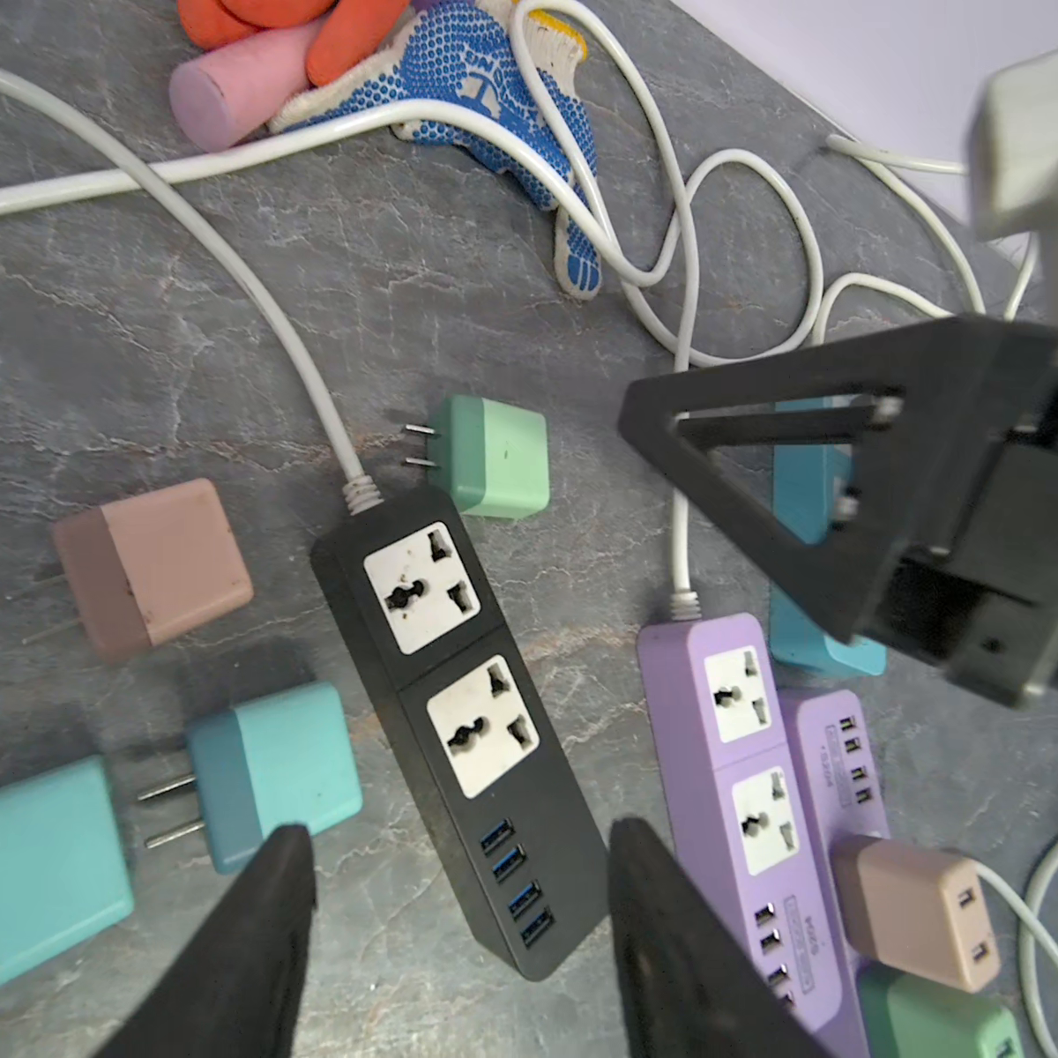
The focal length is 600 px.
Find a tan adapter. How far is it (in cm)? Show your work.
Pixel: (151, 567)
Edge pixels: (126, 498), (180, 635)
Size in pixels = sqrt((180 - 126)^2 + (635 - 498)^2) = 147 px
Real size: about 4.1 cm
Depth = focal length * real size / size in pixels = 600 * 4.1 / 147 = 16.7 cm
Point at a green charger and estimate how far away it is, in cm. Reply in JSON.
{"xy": [929, 1017], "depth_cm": 23.4}
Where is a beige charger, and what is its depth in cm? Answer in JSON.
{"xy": [912, 906], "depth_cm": 23.6}
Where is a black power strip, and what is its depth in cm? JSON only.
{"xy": [453, 724], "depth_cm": 20.2}
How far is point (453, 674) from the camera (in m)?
0.206
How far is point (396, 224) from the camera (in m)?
0.272
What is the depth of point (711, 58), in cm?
41.6
